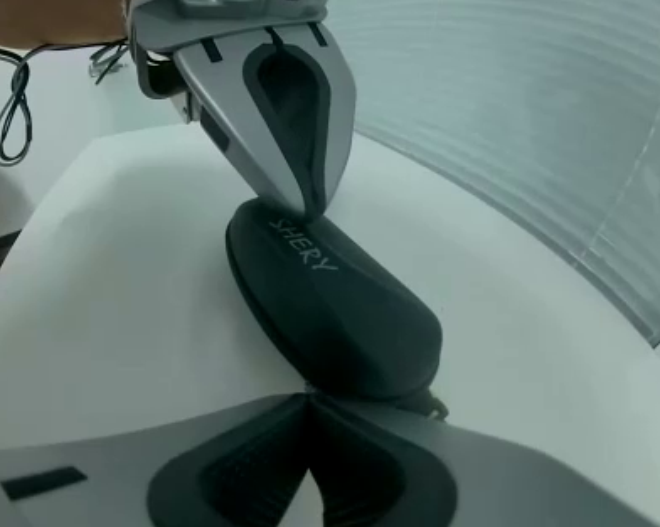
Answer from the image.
If I'm looking through this camera, how far away is the point at (246,69) in mm? 102
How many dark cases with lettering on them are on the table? There is one dark case with lettering on the table.
Need depth of the point at (436,149) from the camera. [mm] 417
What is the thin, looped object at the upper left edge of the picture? A black cable
What distance is the white table seen at (85,297) from the camera at in mm? 123
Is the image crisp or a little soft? The image is a little soft, with fine details slightly blurred.
